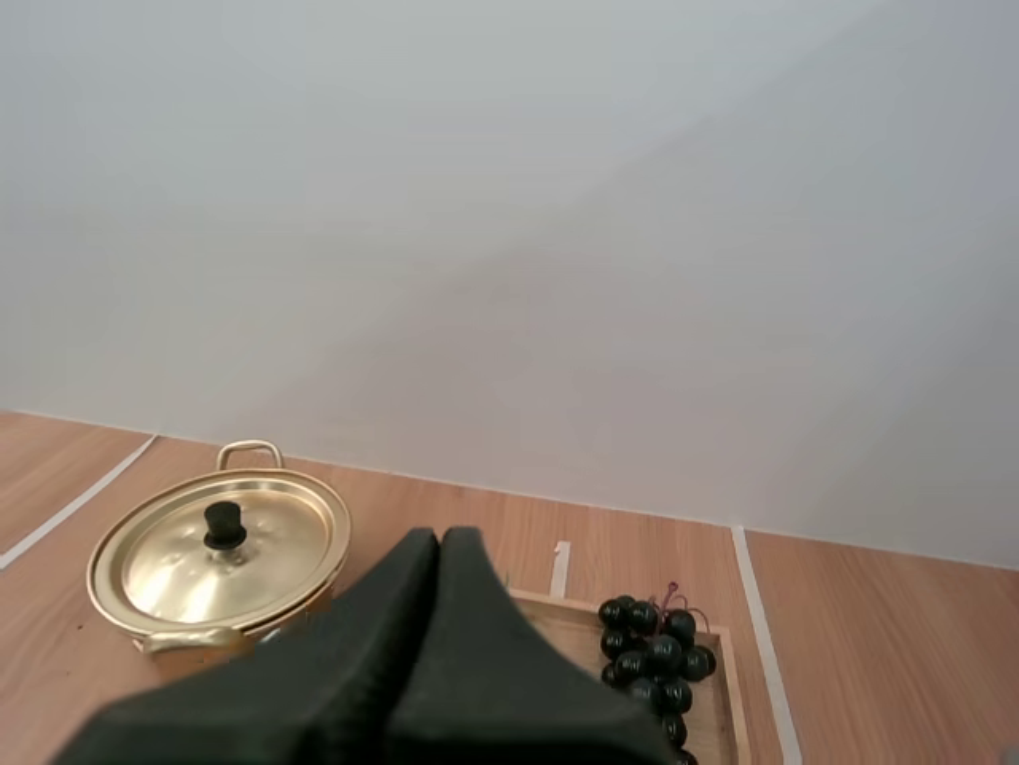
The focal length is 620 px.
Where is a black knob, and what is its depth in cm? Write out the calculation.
Pixel: (225, 534)
Endpoints: (225, 501), (225, 549)
Apparent size = 549 − 501 = 48 px
Physical size ≈ 3.3 cm
Depth = focal length × physical size / apparent size = 620 × 3.3 / 48 = 42.6 cm
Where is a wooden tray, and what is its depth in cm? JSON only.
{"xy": [567, 622], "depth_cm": 47.1}
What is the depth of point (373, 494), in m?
0.61
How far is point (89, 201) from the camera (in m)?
0.55
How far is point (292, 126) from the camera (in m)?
0.49
